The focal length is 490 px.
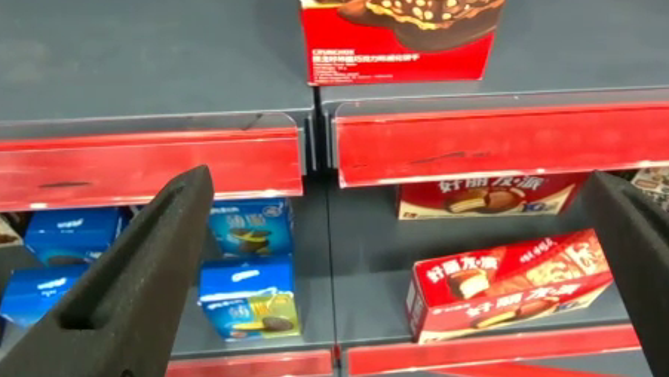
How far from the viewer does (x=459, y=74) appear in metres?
0.257

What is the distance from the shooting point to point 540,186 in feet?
2.044

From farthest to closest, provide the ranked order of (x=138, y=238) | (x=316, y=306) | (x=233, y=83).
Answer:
(x=316, y=306) > (x=233, y=83) > (x=138, y=238)

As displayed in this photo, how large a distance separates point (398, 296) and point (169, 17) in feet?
1.378

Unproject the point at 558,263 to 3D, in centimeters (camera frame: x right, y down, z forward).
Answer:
(24.5, 8.2, 51.1)

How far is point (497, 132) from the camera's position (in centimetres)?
25.4

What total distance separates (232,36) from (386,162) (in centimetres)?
13.5

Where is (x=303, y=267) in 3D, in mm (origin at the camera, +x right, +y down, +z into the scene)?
(-40, 104, 630)

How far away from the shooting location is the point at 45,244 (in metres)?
0.536

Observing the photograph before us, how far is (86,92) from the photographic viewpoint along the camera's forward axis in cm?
28.8

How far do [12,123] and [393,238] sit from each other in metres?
0.466

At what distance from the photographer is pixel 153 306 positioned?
0.090 m

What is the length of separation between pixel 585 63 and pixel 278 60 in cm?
18.0

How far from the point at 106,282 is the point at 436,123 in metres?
0.195

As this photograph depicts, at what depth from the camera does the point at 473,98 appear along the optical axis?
254mm

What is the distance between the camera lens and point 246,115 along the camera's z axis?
26.8cm

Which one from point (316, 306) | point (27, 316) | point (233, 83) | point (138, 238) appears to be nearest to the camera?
point (138, 238)

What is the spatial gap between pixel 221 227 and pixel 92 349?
0.506 m

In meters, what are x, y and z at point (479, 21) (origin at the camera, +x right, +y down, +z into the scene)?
(0.070, -0.081, 0.231)

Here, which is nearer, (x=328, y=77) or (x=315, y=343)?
(x=328, y=77)

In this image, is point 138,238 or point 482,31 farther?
point 482,31

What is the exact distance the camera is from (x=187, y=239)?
0.107m

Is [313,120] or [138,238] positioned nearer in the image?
[138,238]
